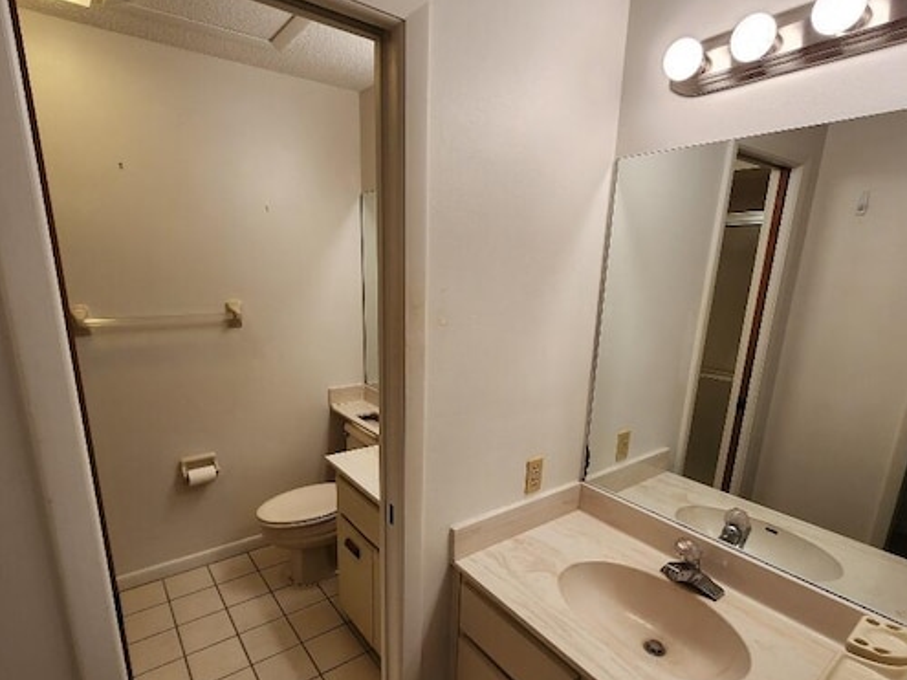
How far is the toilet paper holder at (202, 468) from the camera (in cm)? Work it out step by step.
Endpoints: (180, 470), (219, 470)
Real span ≈ 19.7 cm
Apparent span = 219 − 180 = 39 px
Focal length ≈ 460 px
Distance = focal length × real span ÷ apparent span = 460 × 19.7 ÷ 39 = 232.4 cm
